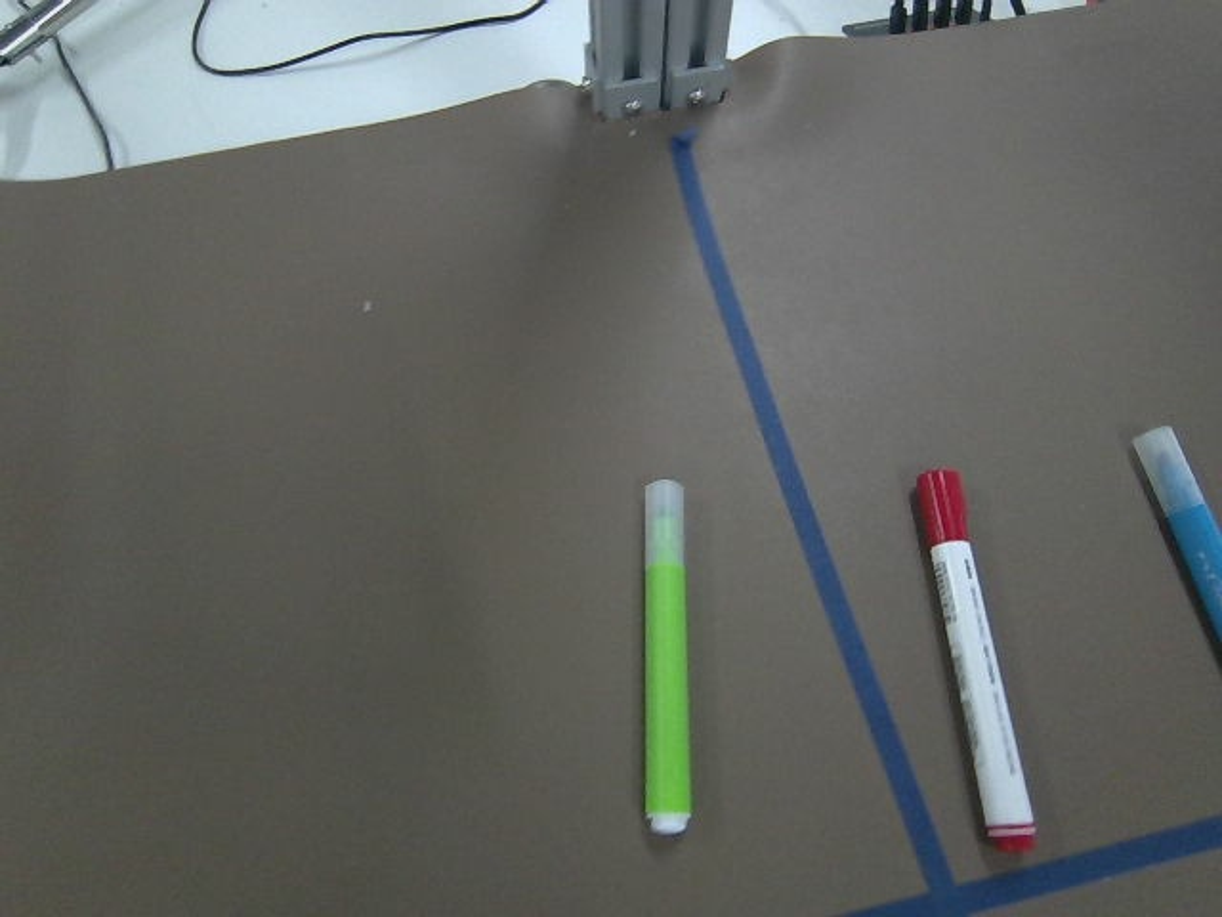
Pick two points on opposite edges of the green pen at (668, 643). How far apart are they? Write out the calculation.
Real size ~ 13.3 cm
Opposite edges: (668, 480), (668, 833)
Apparent size = 833 - 480 = 353 px
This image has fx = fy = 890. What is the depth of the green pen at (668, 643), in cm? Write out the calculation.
Distance from the camera = focal length * real size / apparent size = 890 * 13.3 / 353 = 33.5 cm
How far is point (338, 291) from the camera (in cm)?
41.0
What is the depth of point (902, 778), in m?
0.324
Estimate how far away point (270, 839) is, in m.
0.318
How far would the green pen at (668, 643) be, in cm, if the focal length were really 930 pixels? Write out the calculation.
Distance from the camera = focal length * real size / apparent size = 930 * 13.3 / 353 = 35.0 cm
